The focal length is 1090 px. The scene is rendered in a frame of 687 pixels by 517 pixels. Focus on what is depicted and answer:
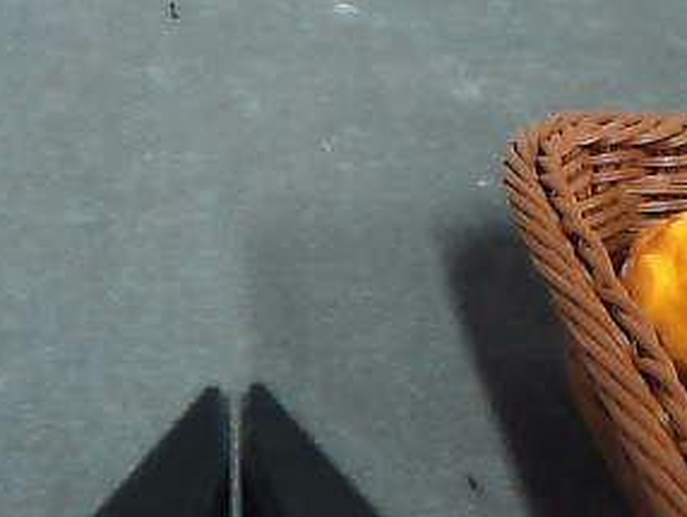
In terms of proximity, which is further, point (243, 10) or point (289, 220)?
point (243, 10)

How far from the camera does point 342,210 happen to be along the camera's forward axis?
0.370 meters

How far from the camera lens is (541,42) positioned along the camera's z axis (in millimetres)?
491

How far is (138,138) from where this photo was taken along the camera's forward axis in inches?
15.28

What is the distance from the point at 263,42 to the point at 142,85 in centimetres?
6.5

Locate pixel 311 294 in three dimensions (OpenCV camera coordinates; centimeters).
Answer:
(-1.0, 1.1, 33.4)

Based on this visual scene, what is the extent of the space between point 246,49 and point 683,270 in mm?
234

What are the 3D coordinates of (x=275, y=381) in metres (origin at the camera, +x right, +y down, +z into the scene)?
(-0.019, 0.033, 0.303)

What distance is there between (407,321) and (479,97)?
14.6cm

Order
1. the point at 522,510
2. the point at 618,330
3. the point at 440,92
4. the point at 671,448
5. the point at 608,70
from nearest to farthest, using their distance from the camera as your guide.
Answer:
the point at 671,448 → the point at 618,330 → the point at 522,510 → the point at 440,92 → the point at 608,70

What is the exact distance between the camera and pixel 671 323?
27.5 centimetres

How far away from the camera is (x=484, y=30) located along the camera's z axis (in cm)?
49.5

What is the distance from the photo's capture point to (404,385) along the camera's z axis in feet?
1.016

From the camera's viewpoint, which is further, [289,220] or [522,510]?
[289,220]

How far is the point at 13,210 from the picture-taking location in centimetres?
34.4

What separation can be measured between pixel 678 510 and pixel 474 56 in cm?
30.0

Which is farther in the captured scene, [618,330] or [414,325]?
[414,325]

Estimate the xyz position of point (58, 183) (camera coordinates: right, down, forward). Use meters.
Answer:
(-0.096, -0.025, 0.360)

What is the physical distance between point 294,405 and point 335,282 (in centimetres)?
5.4

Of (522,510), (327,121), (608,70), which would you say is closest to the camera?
(522,510)

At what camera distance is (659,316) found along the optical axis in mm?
277

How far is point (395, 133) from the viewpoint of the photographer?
1.357 feet

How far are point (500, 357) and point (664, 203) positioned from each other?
6.3 centimetres
